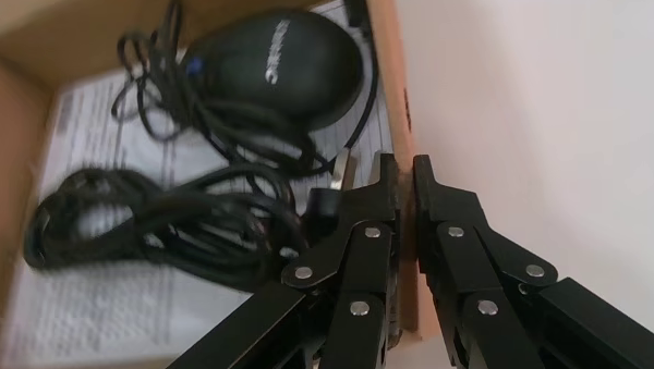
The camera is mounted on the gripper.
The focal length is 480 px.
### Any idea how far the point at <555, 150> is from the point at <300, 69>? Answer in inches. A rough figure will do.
5 inches

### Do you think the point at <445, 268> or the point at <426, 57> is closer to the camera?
the point at <445, 268>

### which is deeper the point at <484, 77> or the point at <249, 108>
the point at <484, 77>

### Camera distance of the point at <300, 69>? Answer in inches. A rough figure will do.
8 inches

